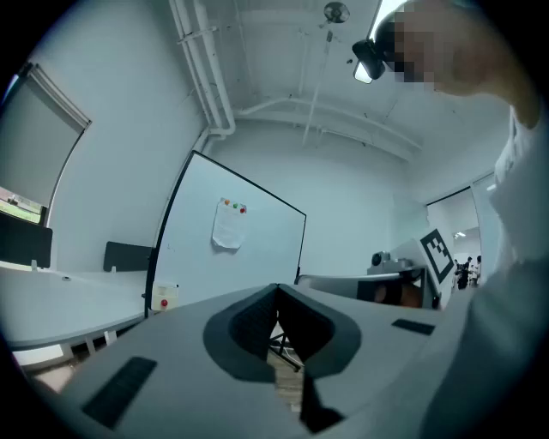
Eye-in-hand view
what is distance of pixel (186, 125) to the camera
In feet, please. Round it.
4 feet

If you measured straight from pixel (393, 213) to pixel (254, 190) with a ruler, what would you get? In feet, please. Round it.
7 feet

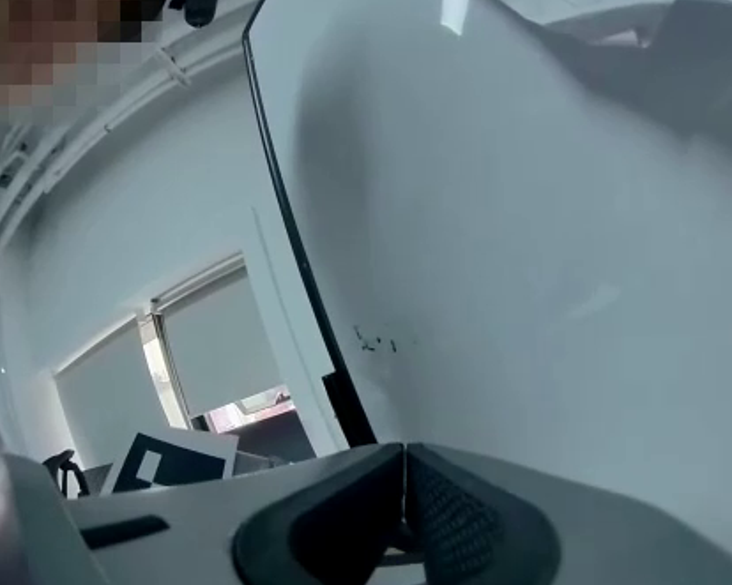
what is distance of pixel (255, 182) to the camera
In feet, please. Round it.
4 feet

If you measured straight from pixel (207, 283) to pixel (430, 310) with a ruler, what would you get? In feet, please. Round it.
5 feet

